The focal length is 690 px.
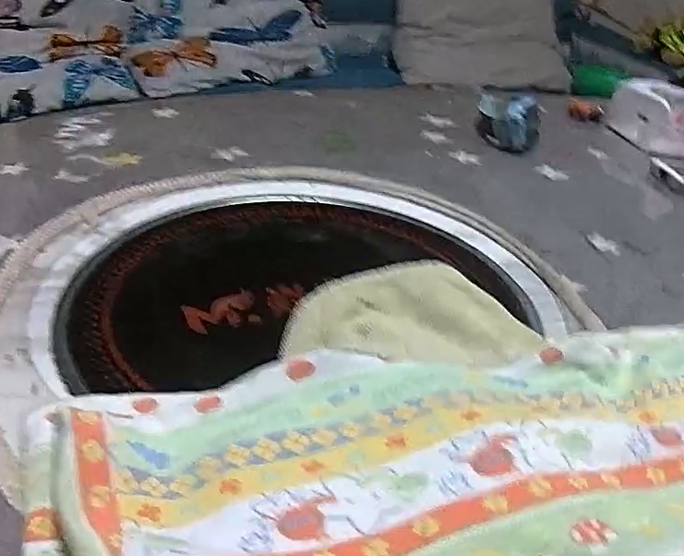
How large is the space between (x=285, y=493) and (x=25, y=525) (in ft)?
0.286

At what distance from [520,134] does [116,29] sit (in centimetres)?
150.6

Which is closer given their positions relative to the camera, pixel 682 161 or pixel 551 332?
pixel 551 332

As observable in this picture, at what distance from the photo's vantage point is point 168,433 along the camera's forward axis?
23.2 centimetres

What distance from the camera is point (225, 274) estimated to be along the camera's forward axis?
355mm

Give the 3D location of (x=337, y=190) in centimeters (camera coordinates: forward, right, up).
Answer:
(45.5, -0.4, 5.8)

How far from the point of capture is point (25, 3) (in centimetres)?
160.9

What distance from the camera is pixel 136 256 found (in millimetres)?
368

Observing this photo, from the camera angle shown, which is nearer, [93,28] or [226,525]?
[226,525]

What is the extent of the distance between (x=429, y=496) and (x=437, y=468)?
1.1cm

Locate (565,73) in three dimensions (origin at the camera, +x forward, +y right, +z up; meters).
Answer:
(2.172, 0.707, 0.715)

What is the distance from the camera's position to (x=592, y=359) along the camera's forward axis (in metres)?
0.283

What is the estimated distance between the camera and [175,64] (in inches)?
69.61

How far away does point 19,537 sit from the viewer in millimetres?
201

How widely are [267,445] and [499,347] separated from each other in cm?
11.9

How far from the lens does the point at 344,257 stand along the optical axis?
384 millimetres

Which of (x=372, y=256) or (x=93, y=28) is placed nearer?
(x=372, y=256)

